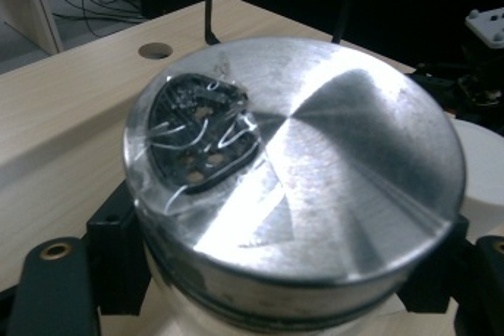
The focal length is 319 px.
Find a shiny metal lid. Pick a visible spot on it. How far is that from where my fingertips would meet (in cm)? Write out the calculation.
Where the fingertips would meet: pixel (262, 181), depth ≈ 11.4 cm
Shiny metal lid: pixel (305, 166), depth ≈ 6.6 cm
Ahead = object depth - fingertip depth = 6.6 - 11.4 = -4.8 cm
Right of the fingertips ≈ 0.5 cm
Down from the fingertips ≈ -0.6 cm
Total distance = √(ahead² + right² + down²) = √((-4.8)² + 0.5² + (-0.6)²) = 4.9 cm
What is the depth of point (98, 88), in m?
0.40
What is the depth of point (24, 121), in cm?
35.0
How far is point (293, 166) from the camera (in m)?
0.07
